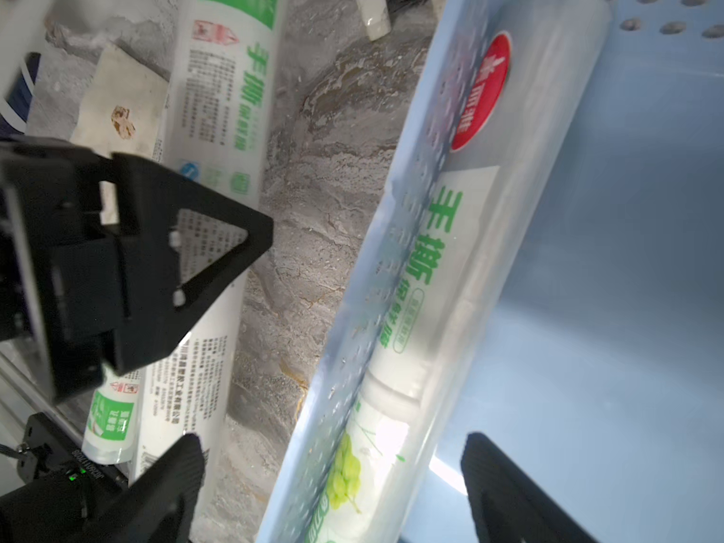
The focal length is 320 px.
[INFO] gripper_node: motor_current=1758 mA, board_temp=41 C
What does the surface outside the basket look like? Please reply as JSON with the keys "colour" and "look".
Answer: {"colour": "grey", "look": "veined, like marble or stone"}
Is the stowed roll at (437, 239) less than 4.5 centimetres away from the gripper tips or not? Yes or no?
Answer: No
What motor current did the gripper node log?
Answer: 1758 mA
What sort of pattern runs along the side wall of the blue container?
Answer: Rows of small holes
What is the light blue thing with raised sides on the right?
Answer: A plastic basket
